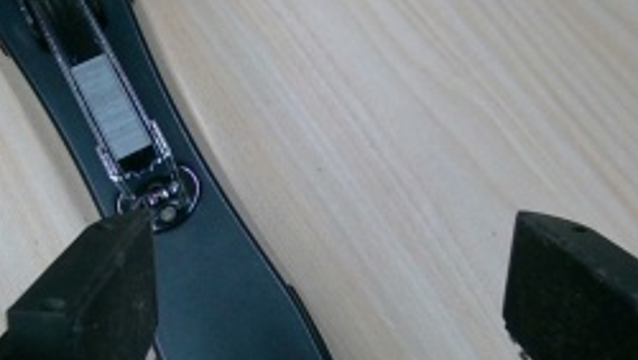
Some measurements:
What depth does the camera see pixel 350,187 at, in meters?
~0.208 m

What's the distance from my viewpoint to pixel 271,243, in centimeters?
~19.7 cm

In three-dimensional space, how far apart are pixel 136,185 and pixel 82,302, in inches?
~4.4 in

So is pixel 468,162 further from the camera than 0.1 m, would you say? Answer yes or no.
yes

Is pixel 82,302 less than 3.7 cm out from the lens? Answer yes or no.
no

